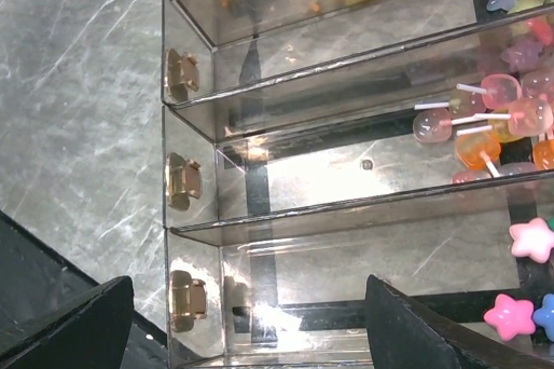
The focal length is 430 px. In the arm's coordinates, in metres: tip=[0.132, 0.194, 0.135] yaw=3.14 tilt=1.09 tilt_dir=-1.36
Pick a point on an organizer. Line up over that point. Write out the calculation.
Organizer: pixel (335, 174)
Spot straight below the gripper: (335, 298)
Offset right in the image ≈ 0.002 m
Offset up in the image ≈ 0.082 m
Image right, in the arm's axes = (cos(yaw), sin(yaw)) = (cos(3.14), sin(3.14)) = (-1.000, 0.002)
Image up, in the arm's axes = (-sin(yaw), cos(yaw)) = (-0.002, -1.000)
Move = offset right × image right + offset up × image up = 0.002 × (-1.000, 0.002) + 0.082 × (-0.002, -1.000) = (-0.002, -0.082) m
Target = tip + move = (0.132, 0.194) + (-0.002, -0.082) = (0.130, 0.112) m
Length of the move = √((-0.002)² + (-0.082)²) = 0.082 m
Lined up to begin with (within 0.02 m)? 0.082 ≥ 0.02, so no
